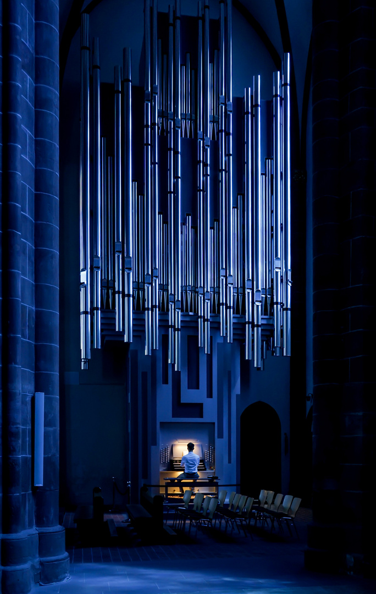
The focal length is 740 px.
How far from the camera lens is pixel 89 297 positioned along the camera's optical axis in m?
17.0

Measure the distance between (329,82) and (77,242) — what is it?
11.2 m

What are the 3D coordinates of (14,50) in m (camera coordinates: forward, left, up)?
(8.90, 2.08, 2.96)

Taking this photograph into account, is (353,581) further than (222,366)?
No

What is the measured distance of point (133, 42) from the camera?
21.0m

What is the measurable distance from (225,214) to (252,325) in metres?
2.77

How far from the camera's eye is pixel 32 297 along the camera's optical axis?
9.43 m

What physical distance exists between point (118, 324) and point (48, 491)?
7.46 m

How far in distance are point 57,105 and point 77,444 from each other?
11958 millimetres

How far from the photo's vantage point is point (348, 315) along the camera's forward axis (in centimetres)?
998

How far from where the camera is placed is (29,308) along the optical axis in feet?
30.4

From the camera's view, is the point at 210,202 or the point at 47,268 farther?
the point at 210,202

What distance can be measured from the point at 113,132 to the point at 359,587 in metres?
12.4

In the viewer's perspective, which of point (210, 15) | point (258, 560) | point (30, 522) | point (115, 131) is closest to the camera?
point (30, 522)

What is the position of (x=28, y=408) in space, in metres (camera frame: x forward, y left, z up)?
(9.07, 1.95, -1.37)

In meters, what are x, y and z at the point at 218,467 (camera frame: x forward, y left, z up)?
(18.59, -0.77, -4.28)

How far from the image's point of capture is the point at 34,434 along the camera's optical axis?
29.8 ft

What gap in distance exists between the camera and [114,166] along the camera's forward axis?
58.4 feet

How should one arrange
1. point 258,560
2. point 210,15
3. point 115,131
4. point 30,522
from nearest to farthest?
point 30,522, point 258,560, point 115,131, point 210,15

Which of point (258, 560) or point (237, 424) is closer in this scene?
point (258, 560)

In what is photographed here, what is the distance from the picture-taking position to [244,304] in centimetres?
1825

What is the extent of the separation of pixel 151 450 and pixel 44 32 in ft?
36.4

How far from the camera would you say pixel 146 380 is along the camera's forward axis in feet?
59.9
